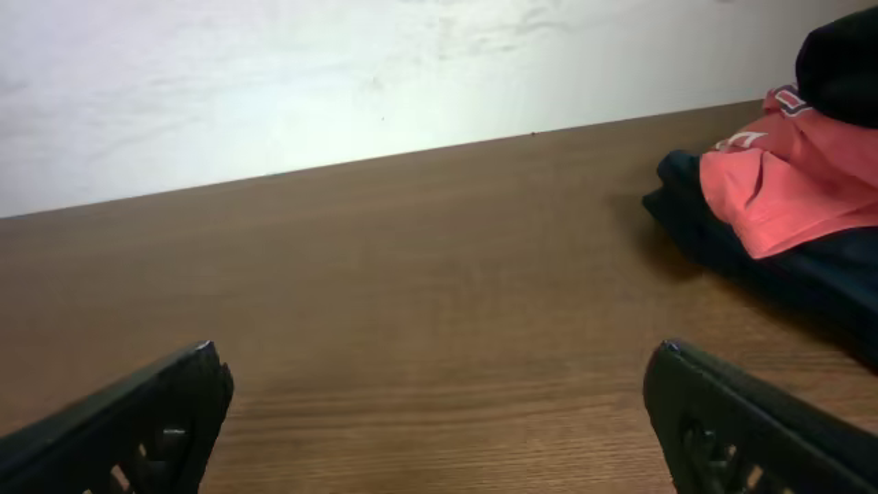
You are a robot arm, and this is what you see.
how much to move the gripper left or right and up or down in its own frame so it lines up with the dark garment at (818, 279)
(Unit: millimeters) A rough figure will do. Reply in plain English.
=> Move 221 millimetres right and 53 millimetres down.
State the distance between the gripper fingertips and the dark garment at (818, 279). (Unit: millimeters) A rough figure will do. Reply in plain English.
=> 275 millimetres in a straight line.
